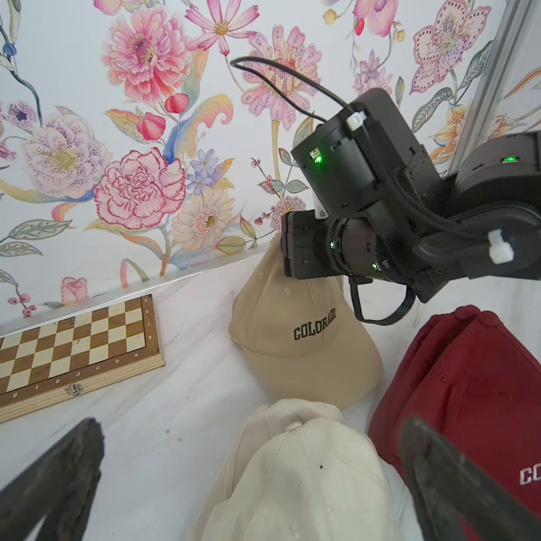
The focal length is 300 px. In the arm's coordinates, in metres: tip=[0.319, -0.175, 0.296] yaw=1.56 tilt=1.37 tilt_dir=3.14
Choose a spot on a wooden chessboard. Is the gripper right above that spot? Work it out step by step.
Wooden chessboard: at (66, 357)
Going straight down, the gripper lands: below the picture
Error right in the picture ~ -0.271 m
Error up in the picture ~ 0.215 m
Picture right, in the arm's axes = (cos(yaw), sin(yaw)) = (cos(1.56), sin(1.56)) = (0.011, 1.000)
Picture up, in the arm's axes = (-sin(yaw), cos(yaw)) = (-1.000, 0.011)
Move = error right * picture right + error up * picture up = -0.271 * (0.011, 1.000) + 0.215 * (-1.000, 0.011) = (-0.218, -0.269) m
Goal = tip + move = (0.319, -0.175) + (-0.218, -0.269) = (0.101, -0.444) m
Length of the move = sqrt((-0.218)**2 + (-0.269)**2) = 0.346 m
Lined up (within 0.02 m)? 0.346 >= 0.02, so no
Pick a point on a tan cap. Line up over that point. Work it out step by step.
Tan cap: at (309, 348)
Going straight down, the gripper lands: below the picture
Error right in the picture ~ 0.069 m
Error up in the picture ~ 0.222 m
Picture right, in the arm's axes = (cos(yaw), sin(yaw)) = (cos(1.56), sin(1.56)) = (0.011, 1.000)
Picture up, in the arm's axes = (-sin(yaw), cos(yaw)) = (-1.000, 0.011)
Move = error right * picture right + error up * picture up = 0.069 * (0.011, 1.000) + 0.222 * (-1.000, 0.011) = (-0.221, 0.071) m
Goal = tip + move = (0.319, -0.175) + (-0.221, 0.071) = (0.098, -0.104) m
Length of the move = sqrt((-0.221)**2 + 0.071**2) = 0.232 m
Lined up before the move (within 0.02 m)? 0.232 >= 0.02, so no
